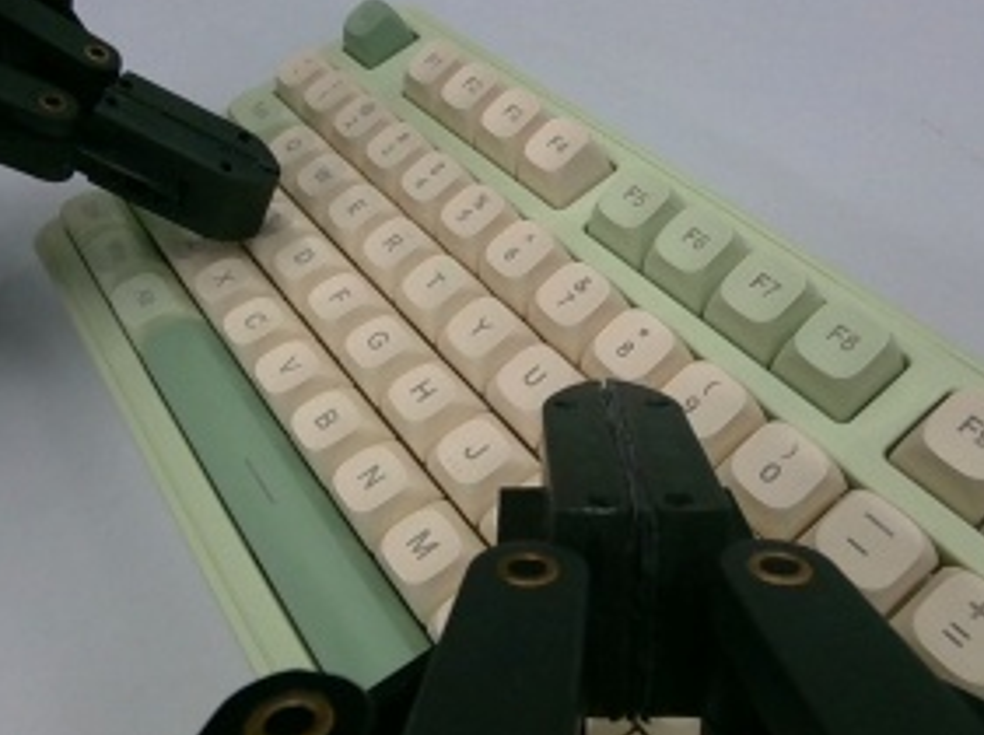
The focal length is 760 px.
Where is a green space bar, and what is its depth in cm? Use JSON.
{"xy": [362, 631], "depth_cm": 13.5}
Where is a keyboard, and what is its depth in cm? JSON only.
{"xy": [484, 264], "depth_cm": 17.6}
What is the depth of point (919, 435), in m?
0.131
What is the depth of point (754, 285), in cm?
15.2
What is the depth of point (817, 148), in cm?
22.7
